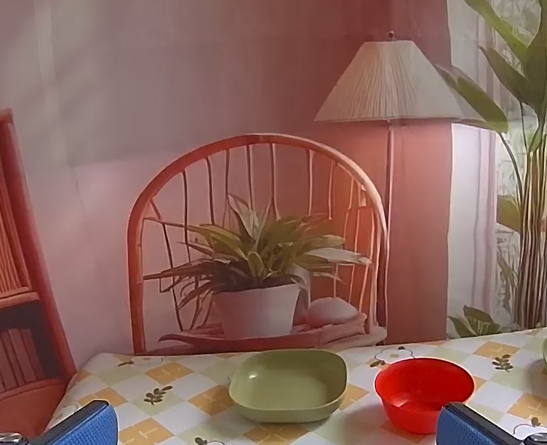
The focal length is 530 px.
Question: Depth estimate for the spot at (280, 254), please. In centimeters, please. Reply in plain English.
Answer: Measured from the camera, the spot at (280, 254) is 86.1 centimeters away.

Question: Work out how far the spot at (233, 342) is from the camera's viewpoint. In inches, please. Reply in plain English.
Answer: The spot at (233, 342) has a depth from the camera of 35.1 inches.

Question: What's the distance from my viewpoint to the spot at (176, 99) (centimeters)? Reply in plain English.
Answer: The range from the camera to the spot at (176, 99) is 74.6 centimeters.

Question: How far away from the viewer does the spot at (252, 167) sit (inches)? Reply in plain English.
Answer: The spot at (252, 167) is at a depth of 31.4 inches.

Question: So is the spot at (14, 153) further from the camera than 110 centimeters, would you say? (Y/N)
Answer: N.

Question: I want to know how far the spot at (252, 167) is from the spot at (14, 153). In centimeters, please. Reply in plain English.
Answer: The vector from the spot at (252, 167) to the spot at (14, 153) has a length of 35.8 centimeters.

